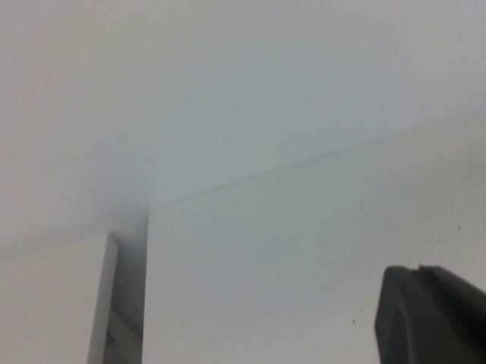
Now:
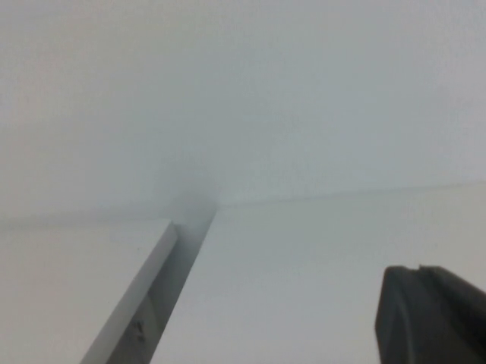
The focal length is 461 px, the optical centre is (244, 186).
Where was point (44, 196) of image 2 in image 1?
out of view
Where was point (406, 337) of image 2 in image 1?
on the gripper
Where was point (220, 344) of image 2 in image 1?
out of view
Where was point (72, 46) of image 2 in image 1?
out of view
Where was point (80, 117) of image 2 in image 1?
out of view
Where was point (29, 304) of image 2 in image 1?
out of view
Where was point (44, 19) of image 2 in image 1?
out of view
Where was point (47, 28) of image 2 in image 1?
out of view
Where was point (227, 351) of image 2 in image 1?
out of view
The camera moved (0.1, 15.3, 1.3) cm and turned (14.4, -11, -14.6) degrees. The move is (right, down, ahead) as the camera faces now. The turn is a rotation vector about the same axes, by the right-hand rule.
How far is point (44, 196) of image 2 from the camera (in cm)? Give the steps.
Same point in image 1: out of view, so can't triangulate
Depth ≈ 70.3 cm
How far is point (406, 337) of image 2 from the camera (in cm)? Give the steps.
Same point in image 1: it moves with the camera, so can't triangulate
Depth ≈ 9.4 cm
